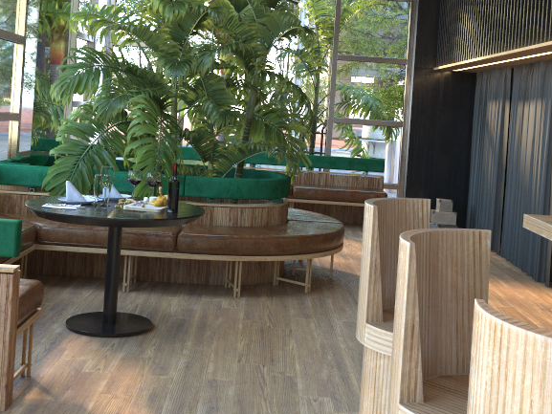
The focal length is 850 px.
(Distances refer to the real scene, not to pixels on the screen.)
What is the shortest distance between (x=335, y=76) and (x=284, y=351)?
20.7ft

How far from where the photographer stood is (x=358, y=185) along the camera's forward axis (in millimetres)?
10891

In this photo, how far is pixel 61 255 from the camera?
22.1 ft

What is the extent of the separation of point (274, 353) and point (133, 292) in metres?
1.68

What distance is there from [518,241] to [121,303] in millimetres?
4288

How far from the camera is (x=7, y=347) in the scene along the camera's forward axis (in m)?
3.86

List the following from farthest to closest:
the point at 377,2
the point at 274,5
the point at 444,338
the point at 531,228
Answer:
the point at 377,2
the point at 274,5
the point at 531,228
the point at 444,338

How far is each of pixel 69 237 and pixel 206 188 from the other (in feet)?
3.67

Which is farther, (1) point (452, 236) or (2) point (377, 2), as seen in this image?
(2) point (377, 2)

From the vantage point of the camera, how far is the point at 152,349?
16.3 ft

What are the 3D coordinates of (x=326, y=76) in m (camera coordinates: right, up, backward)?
(0.66, 1.70, -10.90)

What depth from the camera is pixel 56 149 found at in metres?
6.49

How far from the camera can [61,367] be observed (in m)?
4.54

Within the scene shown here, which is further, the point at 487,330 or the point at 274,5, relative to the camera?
the point at 274,5

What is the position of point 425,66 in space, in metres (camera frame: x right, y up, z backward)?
(1.89, 1.78, -10.66)

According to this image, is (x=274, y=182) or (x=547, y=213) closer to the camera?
(x=274, y=182)

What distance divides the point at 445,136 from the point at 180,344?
651cm

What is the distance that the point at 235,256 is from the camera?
6295mm

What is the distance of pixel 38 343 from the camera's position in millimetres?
4930

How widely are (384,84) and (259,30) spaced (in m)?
3.97

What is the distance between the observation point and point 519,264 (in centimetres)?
842

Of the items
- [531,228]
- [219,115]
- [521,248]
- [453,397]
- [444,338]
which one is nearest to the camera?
[453,397]

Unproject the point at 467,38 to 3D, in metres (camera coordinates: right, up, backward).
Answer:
(2.06, 1.81, -9.03)
